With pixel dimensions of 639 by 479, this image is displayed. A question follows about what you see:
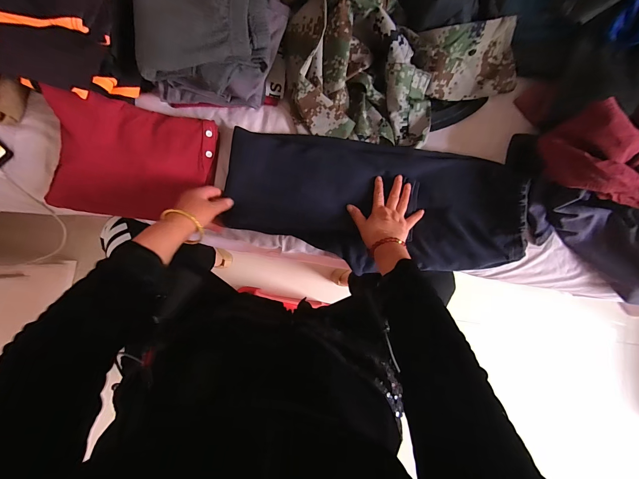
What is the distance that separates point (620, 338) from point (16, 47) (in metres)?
2.04

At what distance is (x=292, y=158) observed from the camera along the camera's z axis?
1.783 ft

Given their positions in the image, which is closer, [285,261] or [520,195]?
[520,195]

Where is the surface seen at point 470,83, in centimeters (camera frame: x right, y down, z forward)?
(29.5, -30.5, 58.3)

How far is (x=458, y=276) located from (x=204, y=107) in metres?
2.07

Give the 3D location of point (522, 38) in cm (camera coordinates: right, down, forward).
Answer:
(41.4, -41.0, 60.9)

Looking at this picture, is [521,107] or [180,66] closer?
[180,66]

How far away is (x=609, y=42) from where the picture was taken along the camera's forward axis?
1.700 feet

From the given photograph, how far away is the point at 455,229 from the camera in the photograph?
0.56m

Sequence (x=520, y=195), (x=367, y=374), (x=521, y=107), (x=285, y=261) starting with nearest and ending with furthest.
1. (x=367, y=374)
2. (x=520, y=195)
3. (x=521, y=107)
4. (x=285, y=261)

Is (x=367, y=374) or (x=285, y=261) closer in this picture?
(x=367, y=374)

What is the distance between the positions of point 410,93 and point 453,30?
12.4 centimetres

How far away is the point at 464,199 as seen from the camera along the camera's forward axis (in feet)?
1.86

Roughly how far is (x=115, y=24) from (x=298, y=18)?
0.29 meters

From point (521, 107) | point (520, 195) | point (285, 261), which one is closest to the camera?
point (520, 195)

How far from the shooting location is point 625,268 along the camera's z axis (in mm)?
590

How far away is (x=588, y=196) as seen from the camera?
0.55 meters

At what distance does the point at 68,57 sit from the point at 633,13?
36.05 inches

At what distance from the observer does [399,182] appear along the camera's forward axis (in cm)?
57.2

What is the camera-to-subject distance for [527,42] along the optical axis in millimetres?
603

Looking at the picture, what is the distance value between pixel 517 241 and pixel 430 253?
0.521 feet

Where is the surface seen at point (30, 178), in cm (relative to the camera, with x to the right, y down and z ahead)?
(-50.6, -10.6, 52.3)

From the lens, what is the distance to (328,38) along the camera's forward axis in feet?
1.67
